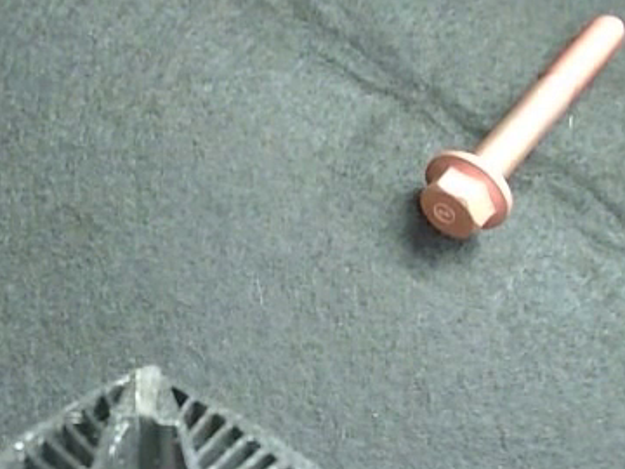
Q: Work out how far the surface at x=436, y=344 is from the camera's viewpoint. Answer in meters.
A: 0.165
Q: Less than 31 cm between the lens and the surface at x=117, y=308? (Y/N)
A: Y
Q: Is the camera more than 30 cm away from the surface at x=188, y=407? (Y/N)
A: N
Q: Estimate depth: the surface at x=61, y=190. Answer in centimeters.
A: 16.0
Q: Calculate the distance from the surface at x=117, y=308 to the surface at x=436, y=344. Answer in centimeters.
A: 6.5
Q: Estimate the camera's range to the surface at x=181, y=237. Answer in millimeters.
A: 162
